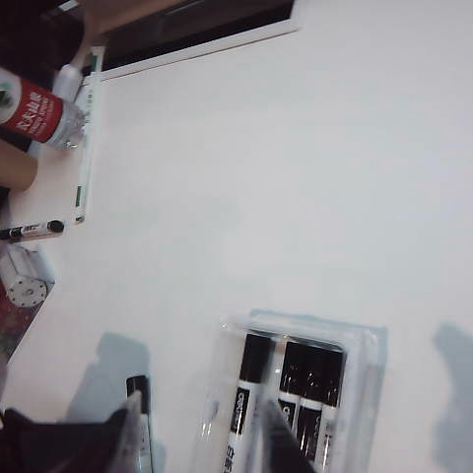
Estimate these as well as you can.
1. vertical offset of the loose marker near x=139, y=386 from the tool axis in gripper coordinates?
22.0 centimetres down
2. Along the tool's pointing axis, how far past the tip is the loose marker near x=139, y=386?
18.8 centimetres
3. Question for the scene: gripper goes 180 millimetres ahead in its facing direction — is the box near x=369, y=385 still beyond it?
no
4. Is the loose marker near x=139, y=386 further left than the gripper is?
yes
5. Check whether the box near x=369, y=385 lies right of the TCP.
yes
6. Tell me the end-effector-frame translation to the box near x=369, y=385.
8.1 centimetres right / 13.2 centimetres down / 11.8 centimetres forward
